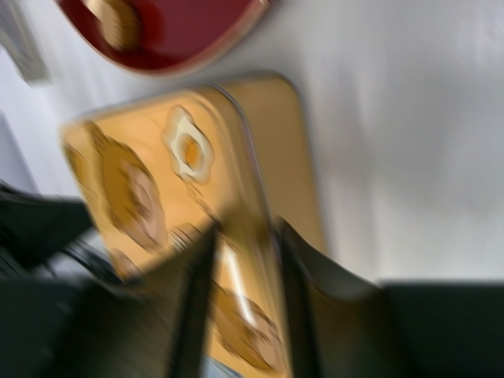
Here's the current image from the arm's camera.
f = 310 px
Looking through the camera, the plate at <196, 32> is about 187 mm away.
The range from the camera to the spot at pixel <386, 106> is 137 mm.
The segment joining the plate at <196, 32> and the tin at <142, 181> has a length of 97 mm.
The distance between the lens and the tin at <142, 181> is 183 mm.
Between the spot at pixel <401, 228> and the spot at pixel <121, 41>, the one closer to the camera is the spot at pixel <401, 228>.
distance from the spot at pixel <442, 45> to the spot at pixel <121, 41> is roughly 199 mm
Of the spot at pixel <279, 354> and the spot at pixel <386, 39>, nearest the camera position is the spot at pixel <386, 39>.
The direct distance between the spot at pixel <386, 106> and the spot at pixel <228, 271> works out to 112 mm.
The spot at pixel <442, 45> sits 116 mm from the camera.
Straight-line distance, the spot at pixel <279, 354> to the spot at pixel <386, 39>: 163 mm.
